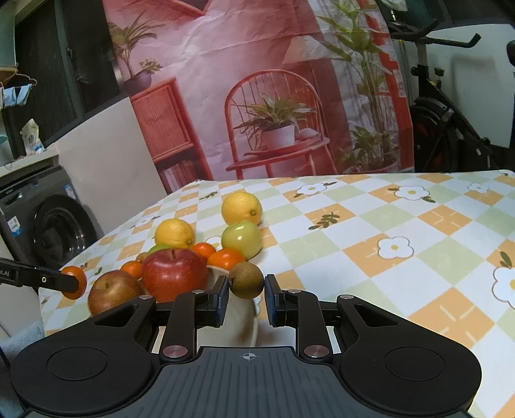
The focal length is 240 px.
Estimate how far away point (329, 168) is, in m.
1.024
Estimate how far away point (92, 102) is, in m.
1.156
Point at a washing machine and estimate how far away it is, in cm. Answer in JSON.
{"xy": [45, 225], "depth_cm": 90.9}
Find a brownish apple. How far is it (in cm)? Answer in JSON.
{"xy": [115, 288], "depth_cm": 19.9}
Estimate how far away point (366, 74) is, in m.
0.847
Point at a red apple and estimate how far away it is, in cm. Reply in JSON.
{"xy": [172, 272], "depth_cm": 19.9}
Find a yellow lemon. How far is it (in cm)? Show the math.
Pixel: (240, 206)
Edges: (221, 208), (261, 207)
Apparent size = √((261 − 221)² + (208 − 207)²) = 40 px
Actual size ≈ 5.8 cm
Depth = focal length × actual size / apparent size = 240 × 5.8 / 40 = 34.8 cm
